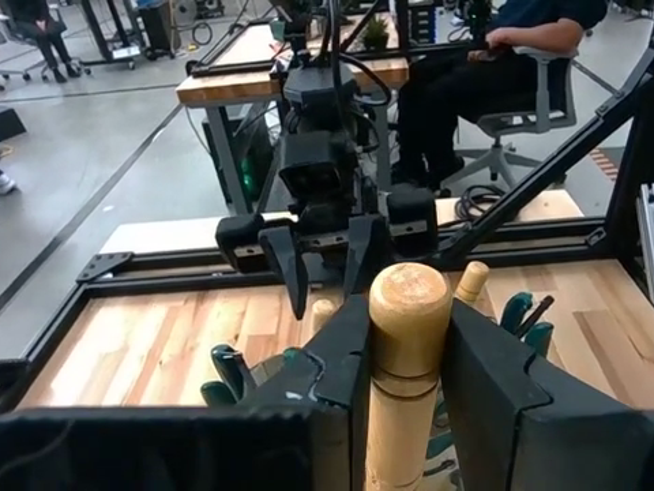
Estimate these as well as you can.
Check the photo: how much farther is point 76,291 than the wooden-handled rake near 409,341? No need to be exact. Answer in a sentence.
Point 76,291 sits 0.55 m further back.
What's the distance from my viewpoint to point 363,360? No need to be exact. Answer in a sentence.
It's about 0.08 m away.
Tell me how far into the scene point 139,397 sits, measured from the camera. No need to be exact. Answer in a sentence.
I'd say 0.50 m.
What's the distance from my viewpoint to point 639,152? No need to be exact. Answer in a sentence.
I'd estimate 0.47 m.
is point 384,362 closer than 0.07 m to the camera
No.
How far into the scene is point 199,68, counting from the camera? No need to be exact. Tell me briefly.
Maybe 1.62 m.
Camera distance of point 162,153? No need to be exact. Answer in a sentence.
The camera is 3.22 m from point 162,153.
